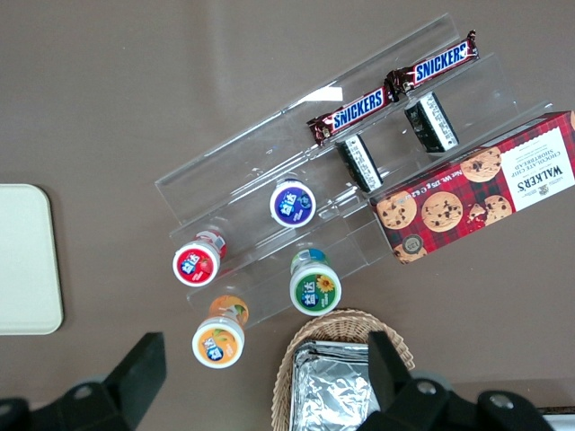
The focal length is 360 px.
In this picture, how far from the camera is the surface at (435, 70) in cm? 41.7
Depth of the surface at (313, 107) from the viewer in cm? 55.7
the surface at (229, 54) further than 79 cm from cam
True or false? False.
I'm trying to tell which is farther from the camera, the surface at (207, 228) or the surface at (225, 329). surface at (207, 228)
